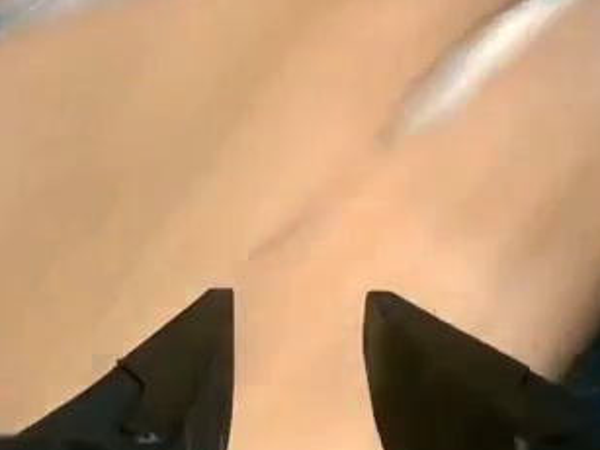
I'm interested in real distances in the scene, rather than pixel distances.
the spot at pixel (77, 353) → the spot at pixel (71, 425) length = 23 cm
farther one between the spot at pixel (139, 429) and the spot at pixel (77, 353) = the spot at pixel (77, 353)
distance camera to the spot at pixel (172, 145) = 27 cm
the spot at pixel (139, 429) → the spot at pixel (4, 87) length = 20 cm
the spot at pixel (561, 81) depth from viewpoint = 38 cm
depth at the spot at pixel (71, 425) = 6 cm
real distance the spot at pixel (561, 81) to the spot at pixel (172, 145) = 24 cm
